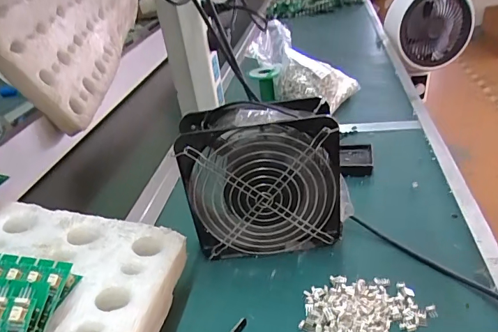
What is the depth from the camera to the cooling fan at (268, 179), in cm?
41.6
